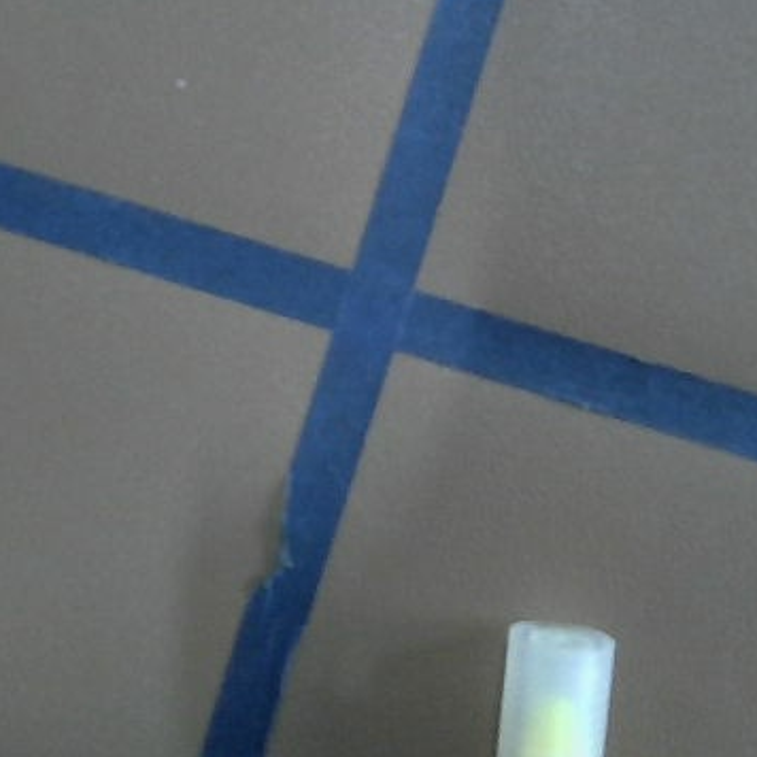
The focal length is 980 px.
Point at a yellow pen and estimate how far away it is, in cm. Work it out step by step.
Position in the image: (558, 736)
Edge pixels: (498, 740), (603, 750)
Apparent size = sqrt((603 - 498)^2 + (750 - 740)^2) = 105 px
Actual size: about 1.6 cm
Depth = focal length * actual size / apparent size = 980 * 1.6 / 105 = 14.9 cm
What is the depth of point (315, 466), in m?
0.155
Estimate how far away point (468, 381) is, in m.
0.155
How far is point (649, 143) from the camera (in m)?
0.155
